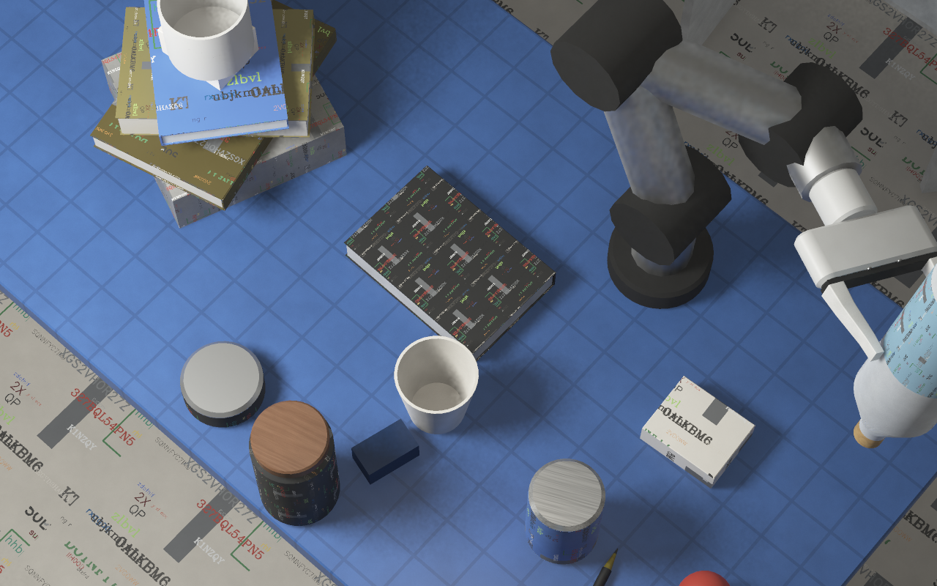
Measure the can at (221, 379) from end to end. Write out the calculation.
Real span: about 8.9 cm
Edge pixels: (214, 342), (231, 427)
Apparent span = sqrt((231 - 214)^2 + (427 - 342)^2) = 87 px
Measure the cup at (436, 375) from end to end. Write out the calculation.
Real span: about 9.4 cm
Edge pixels: (419, 339), (459, 423)
Apparent span = sqrt((459 - 419)^2 + (423 - 339)^2) = 93 px
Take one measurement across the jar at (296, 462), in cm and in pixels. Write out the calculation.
Real span: about 7.9 cm
Edge pixels: (253, 469), (335, 457)
Apparent span = sqrt((335 - 253)^2 + (469 - 457)^2) = 83 px
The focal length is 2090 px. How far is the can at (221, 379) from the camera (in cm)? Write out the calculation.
Distance = focal length * real span / apparent span = 2090 * 8.9 / 87 = 213.8 cm
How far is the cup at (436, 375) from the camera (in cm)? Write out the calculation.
Distance = focal length * real span / apparent span = 2090 * 9.4 / 93 = 211.2 cm
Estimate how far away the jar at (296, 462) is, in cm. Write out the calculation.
Distance = focal length * real span / apparent span = 2090 * 7.9 / 83 = 198.9 cm
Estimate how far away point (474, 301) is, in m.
2.172
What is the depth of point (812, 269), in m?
1.956
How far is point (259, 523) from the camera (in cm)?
278.7
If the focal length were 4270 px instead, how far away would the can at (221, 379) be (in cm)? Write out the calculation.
Distance = focal length * real span / apparent span = 4270 * 8.9 / 87 = 436.8 cm
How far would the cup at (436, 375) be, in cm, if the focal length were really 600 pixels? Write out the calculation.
Distance = focal length * real span / apparent span = 600 * 9.4 / 93 = 60.6 cm
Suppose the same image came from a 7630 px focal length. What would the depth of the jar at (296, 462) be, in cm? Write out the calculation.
Distance = focal length * real span / apparent span = 7630 * 7.9 / 83 = 726.2 cm
